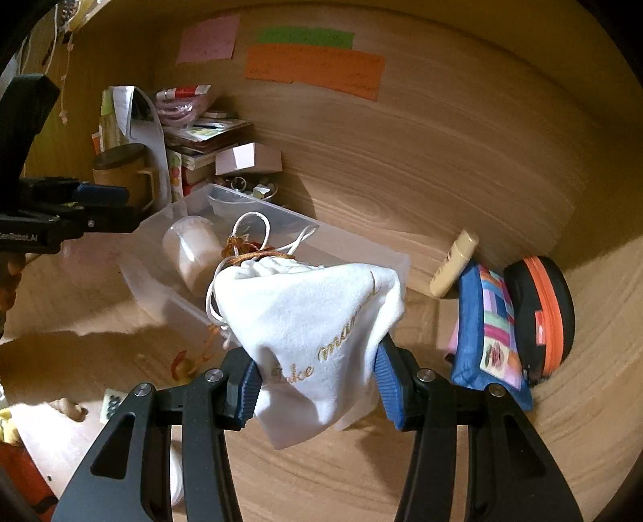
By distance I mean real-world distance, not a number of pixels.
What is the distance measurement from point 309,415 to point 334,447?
0.103 metres

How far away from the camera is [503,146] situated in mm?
212

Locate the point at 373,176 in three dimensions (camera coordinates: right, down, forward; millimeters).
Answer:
(76, -122, 311)

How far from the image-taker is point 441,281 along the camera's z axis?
30.6cm

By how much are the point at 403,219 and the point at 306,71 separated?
0.249m

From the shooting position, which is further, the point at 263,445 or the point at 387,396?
the point at 263,445

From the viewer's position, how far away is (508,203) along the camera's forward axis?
0.803 ft

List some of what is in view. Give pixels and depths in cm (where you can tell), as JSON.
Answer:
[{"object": "white drawstring pouch", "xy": [310, 317], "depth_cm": 9.2}, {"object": "cream tube", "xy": [454, 263], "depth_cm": 27.9}, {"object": "clear plastic bin", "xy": [362, 245]}, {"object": "black-orange case", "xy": [543, 317]}, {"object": "blue patchwork pouch", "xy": [490, 341], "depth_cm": 18.9}]

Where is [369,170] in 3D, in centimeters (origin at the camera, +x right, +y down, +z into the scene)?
(7.0, -13.0, 31.0)

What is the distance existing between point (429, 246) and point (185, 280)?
0.314 metres

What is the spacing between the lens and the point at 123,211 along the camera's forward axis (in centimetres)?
12.5

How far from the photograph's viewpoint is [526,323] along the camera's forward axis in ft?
0.588

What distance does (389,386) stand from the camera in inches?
3.02

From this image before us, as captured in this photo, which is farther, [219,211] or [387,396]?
[219,211]

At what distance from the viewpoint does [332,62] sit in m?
0.238

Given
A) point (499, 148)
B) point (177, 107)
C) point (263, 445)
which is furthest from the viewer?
point (177, 107)

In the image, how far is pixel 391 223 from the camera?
13.33 inches

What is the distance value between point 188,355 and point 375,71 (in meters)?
0.374
